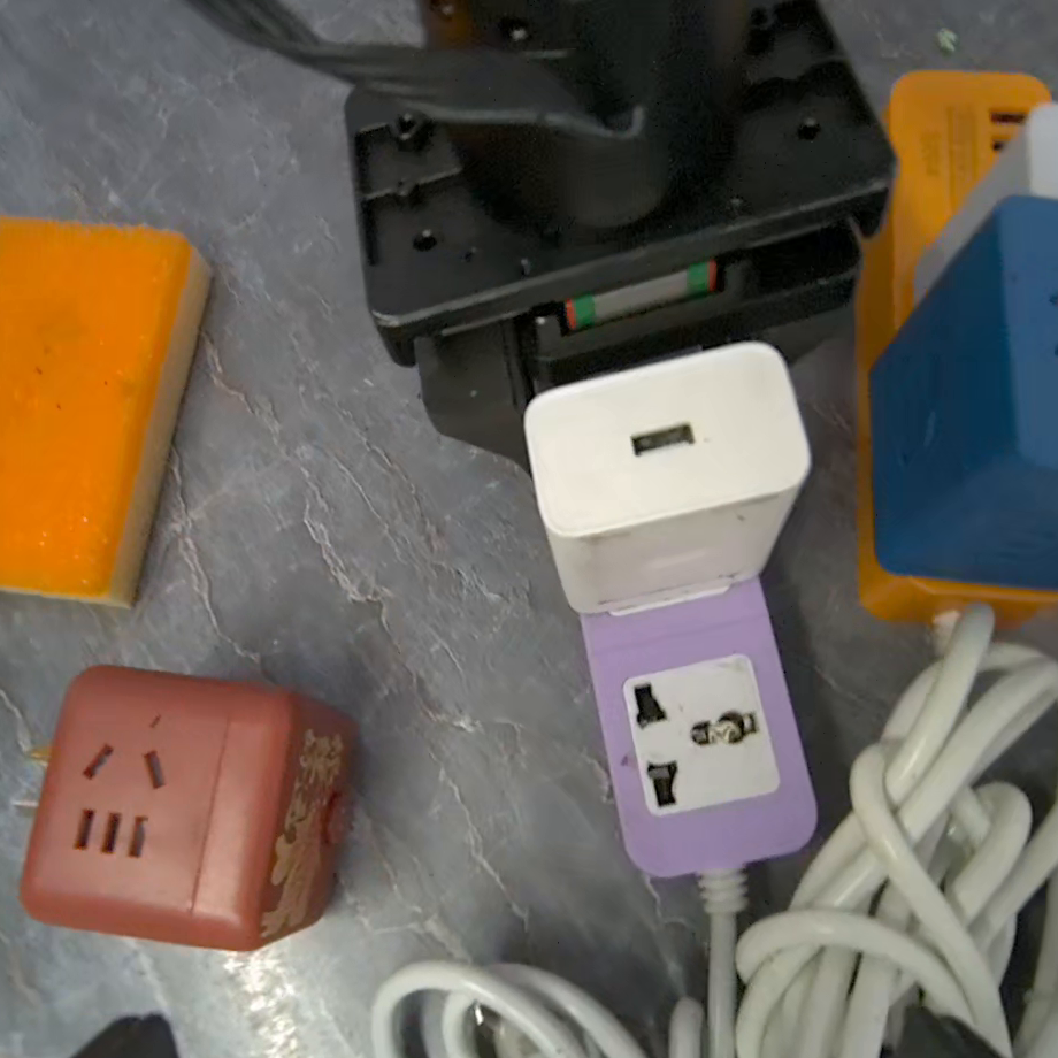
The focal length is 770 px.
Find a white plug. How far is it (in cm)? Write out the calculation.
Pixel: (671, 453)
Edge pixels: (541, 513), (807, 446)
Size in pixels = sqrt((807 - 541)^2 + (513 - 446)^2) = 274 px
Actual size: about 5.3 cm
Depth = focal length * actual size / size in pixels = 770 * 5.3 / 274 = 14.9 cm
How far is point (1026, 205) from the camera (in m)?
0.153
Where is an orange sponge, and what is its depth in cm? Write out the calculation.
Pixel: (33, 491)
Edge pixels: (7, 589), (94, 227)
Size in pixels = sqrt((94 - 7)^2 + (589 - 227)^2) = 372 px
Actual size: about 11.5 cm
Depth = focal length * actual size / size in pixels = 770 * 11.5 / 372 = 23.8 cm
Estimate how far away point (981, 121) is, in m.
0.215
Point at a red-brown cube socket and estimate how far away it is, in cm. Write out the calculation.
Pixel: (194, 803)
Edge pixels: (44, 787), (343, 833)
Size in pixels = sqrt((343 - 44)^2 + (833 - 787)^2) = 303 px
Actual size: about 7.2 cm
Depth = focal length * actual size / size in pixels = 770 * 7.2 / 303 = 18.3 cm
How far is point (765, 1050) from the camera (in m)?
0.187
